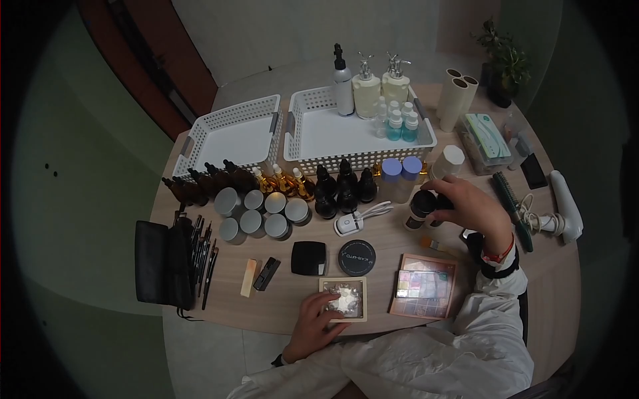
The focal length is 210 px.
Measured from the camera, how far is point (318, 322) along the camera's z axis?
0.298 m

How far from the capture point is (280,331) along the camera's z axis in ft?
1.264

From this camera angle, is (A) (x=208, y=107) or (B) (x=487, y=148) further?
(A) (x=208, y=107)

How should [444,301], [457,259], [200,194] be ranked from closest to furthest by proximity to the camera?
[444,301]
[457,259]
[200,194]

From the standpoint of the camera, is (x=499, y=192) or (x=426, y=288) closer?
(x=426, y=288)

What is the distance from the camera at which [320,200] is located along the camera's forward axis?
1.226 ft

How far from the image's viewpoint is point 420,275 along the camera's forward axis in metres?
0.330

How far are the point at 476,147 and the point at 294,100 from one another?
495 mm

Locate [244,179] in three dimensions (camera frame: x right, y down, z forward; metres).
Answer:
(-0.187, -0.027, 0.456)

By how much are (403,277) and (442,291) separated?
0.090 metres

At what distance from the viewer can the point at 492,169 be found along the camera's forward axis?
0.388 meters

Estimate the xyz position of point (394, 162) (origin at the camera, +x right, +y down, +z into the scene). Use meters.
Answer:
(0.116, -0.047, 0.324)

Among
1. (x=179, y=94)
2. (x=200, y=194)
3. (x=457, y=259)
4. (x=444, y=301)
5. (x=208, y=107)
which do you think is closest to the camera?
(x=444, y=301)

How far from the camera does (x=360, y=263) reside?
35.8 centimetres

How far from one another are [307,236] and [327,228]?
0.044m

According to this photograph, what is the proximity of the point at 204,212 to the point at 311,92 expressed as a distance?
1.500 feet

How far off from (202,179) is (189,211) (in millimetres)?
154

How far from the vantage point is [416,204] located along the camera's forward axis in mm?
317

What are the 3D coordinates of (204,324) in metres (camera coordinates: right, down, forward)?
(-0.769, 0.862, 0.942)

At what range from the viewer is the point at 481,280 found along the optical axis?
0.256 meters

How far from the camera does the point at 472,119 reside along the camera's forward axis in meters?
0.408

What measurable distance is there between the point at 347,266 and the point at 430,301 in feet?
0.592

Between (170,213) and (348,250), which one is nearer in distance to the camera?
(348,250)
